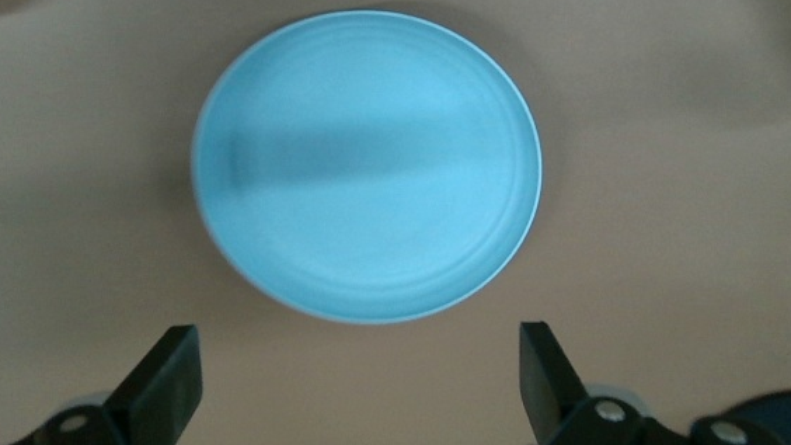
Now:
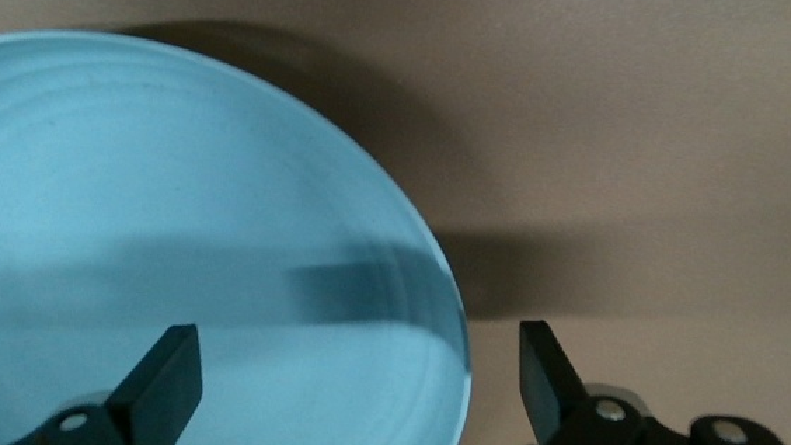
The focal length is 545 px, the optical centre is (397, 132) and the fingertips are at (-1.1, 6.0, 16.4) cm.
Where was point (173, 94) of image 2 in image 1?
[377, 40]
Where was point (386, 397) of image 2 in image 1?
[494, 197]
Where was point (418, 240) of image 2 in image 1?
[509, 100]
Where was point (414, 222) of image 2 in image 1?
[513, 90]
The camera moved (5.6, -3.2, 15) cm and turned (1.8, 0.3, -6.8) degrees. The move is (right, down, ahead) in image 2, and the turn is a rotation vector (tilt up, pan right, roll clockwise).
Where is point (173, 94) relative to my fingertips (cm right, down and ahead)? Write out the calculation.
In image 1: (377, 40)
Lens distortion: small
Corrected for the turn = (377, 40) rotated by (-1.8, -0.3, 6.8) degrees = (384, 56)
Disparity in x = 384 - 173 = 211 px
Pixels from centre = 384 - 397 = -13 px
Depth = (focal length · move right - pixels from centre · move ahead) / disparity = (545 · 5.6 - (-13) · 15) / 211 = (3052 - (-195)) / 211 = 3247 / 211 = 15.4 cm
Right of the camera = (x - centre x) · depth / focal length = (173 - 397) · 15.4 / 545 = -6.3 cm
Down from the camera = (y - centre y) · depth / focal length = (94 - 132) · 15.4 / 545 = -1.1 cm
Offset = (right, down, depth) - fingertips = (-6.3, -1.1, 15.4) - (-1.1, 6.0, 16.4) = (-5.2, -7.1, -1.0) cm
Between the fingers? no
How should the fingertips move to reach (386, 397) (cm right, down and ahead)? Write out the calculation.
In image 1: (494, 197)
Lens distortion: small
Corrected for the turn = (494, 197) rotated by (-1.8, -0.3, 6.8) degrees = (482, 225)
Disparity in y = 225 - 397 = -172 px
Pixels from centre = 225 - 132 = 93 px
Depth = (focal length · move down - pixels from centre · move ahead) / disparity = (545 · (-3.2) - 93 · 15) / (-172) = (-1744 - 1395) / (-172) = -3139 / (-172) = 18.2 cm
Right of the camera = (x - centre x) · depth / focal length = (386 - 397) · 18.2 / 545 = -0.4 cm
Down from the camera = (y - centre y) · depth / focal length = (397 - 132) · 18.2 / 545 = 8.8 cm
Offset = (right, down, depth) - fingertips = (-0.4, 8.8, 18.2) - (-1.1, 6.0, 16.4) = (0.7, 2.8, 1.8) cm
Between the fingers? no
